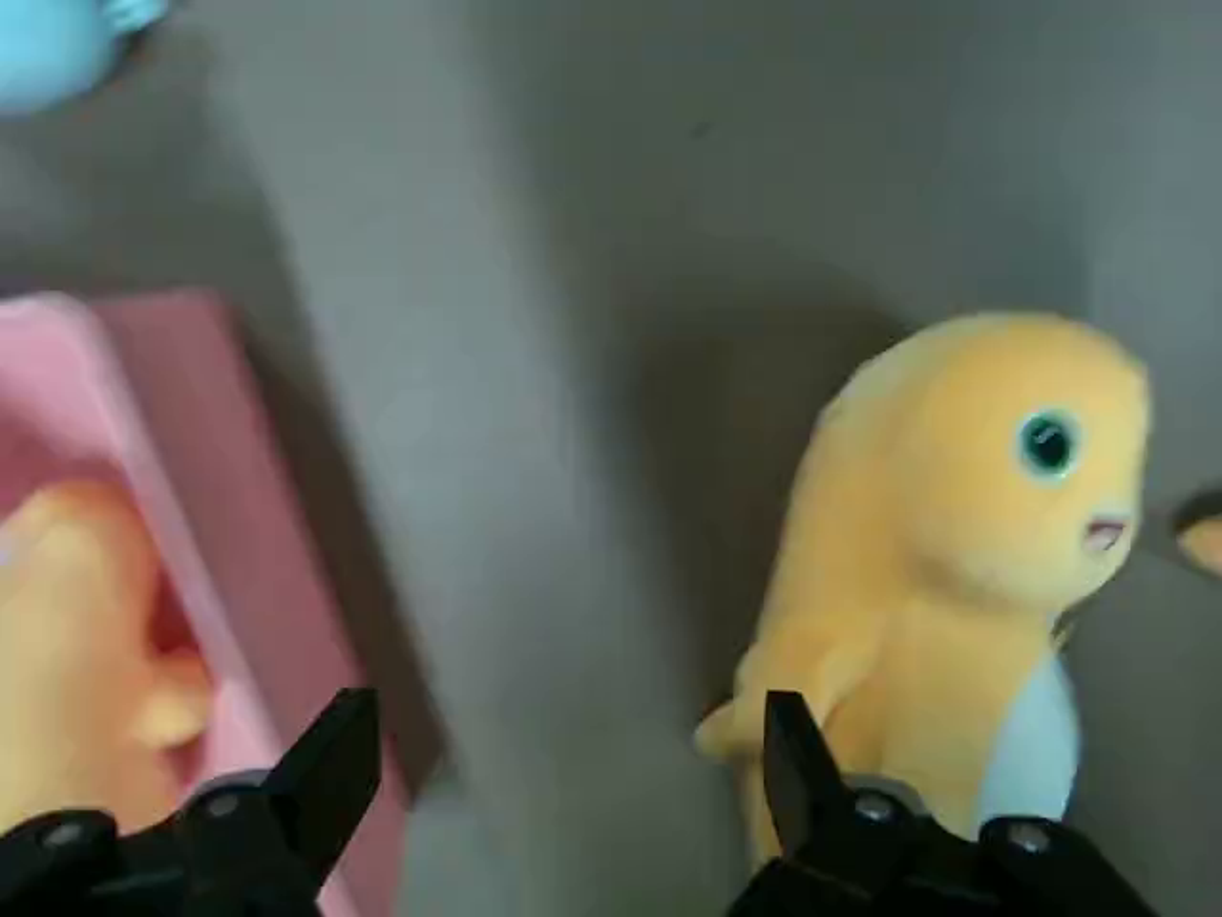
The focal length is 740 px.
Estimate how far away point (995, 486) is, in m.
0.236
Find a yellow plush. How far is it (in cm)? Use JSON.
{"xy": [965, 505], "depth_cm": 23.9}
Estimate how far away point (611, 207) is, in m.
0.308
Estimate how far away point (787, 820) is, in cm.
12.0
